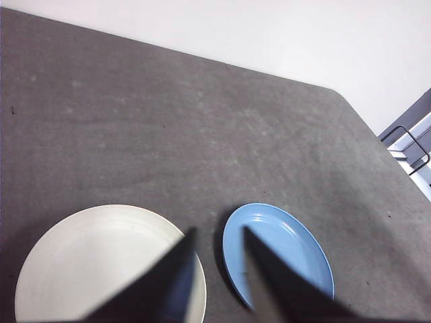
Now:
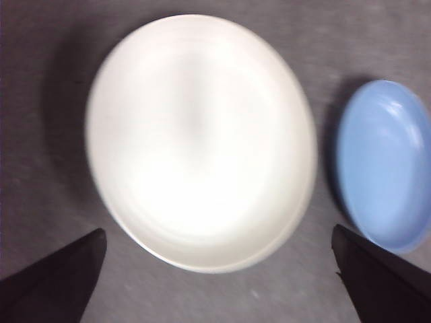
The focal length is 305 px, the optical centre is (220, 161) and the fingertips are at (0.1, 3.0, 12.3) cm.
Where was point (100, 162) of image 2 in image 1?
out of view
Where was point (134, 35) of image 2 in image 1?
[45, 234]
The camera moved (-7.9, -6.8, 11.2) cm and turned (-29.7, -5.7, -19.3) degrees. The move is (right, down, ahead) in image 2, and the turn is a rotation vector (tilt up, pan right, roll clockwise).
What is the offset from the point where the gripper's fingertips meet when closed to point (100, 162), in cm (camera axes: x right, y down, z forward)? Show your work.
Match in image 1: out of view, so can't triangulate
Estimated depth ~ 21.1 cm
Right of the camera = (x - centre x) * depth / focal length = (100 - 220) * 21.1 / 305 = -8.3 cm
Down from the camera = (y - centre y) * depth / focal length = (162 - 161) * 21.1 / 305 = 0.1 cm
Offset = (right, down, depth) - fingertips = (-8.3, 0.1, 21.1) - (0.1, 3.0, 12.3) = (-8.4, -2.9, 8.8) cm
Between the fingers? no
